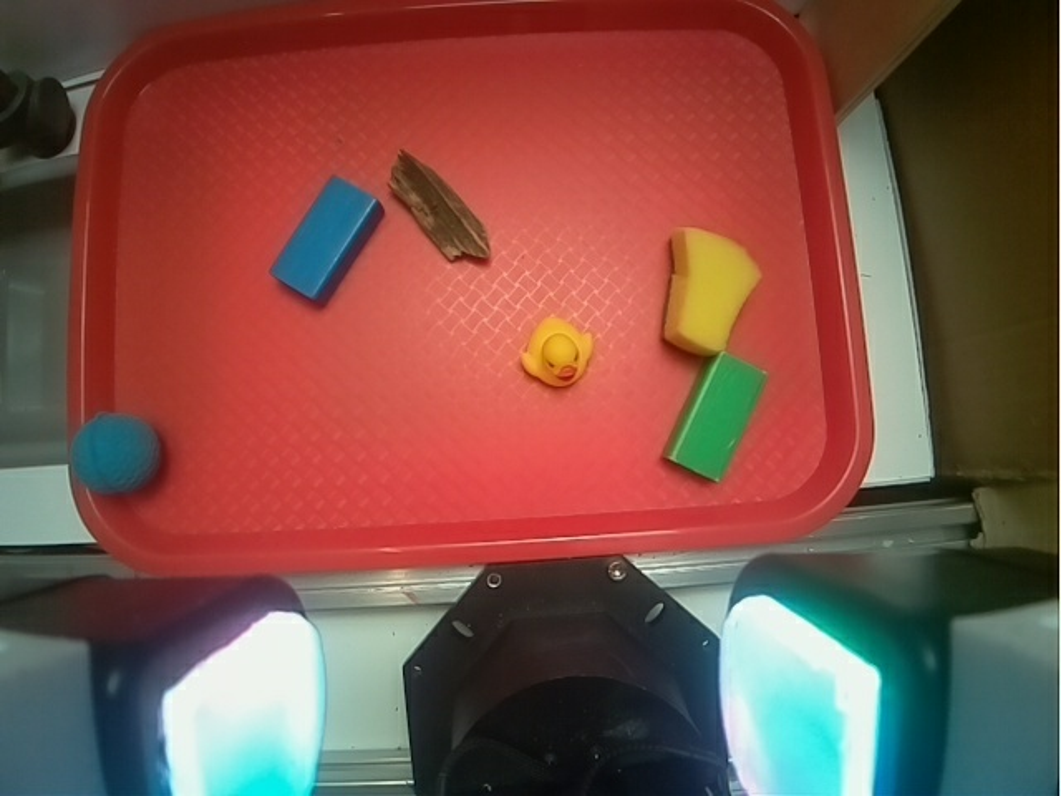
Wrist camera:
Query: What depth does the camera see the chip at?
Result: About 28.3cm
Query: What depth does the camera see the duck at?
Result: About 27.2cm
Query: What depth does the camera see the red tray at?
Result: About 26.8cm
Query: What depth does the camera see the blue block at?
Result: About 27.8cm
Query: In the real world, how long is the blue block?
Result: About 6.2cm
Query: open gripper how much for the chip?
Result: About 2.6cm
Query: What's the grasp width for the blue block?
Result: About 3.2cm
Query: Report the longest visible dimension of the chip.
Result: About 7.0cm
